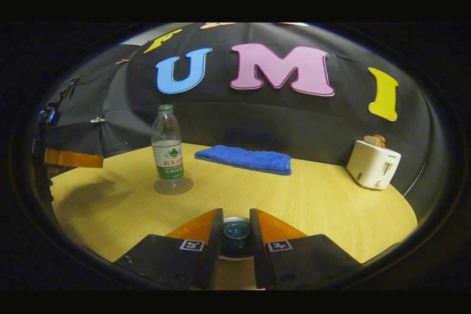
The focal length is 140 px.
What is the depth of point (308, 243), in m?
0.063
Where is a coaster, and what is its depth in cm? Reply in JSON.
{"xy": [163, 190], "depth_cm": 27.3}
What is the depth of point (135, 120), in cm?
72.5
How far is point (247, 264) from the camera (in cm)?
12.2
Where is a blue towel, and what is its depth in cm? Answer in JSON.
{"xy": [270, 162], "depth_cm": 44.2}
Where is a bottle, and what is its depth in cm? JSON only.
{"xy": [165, 129], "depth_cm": 23.5}
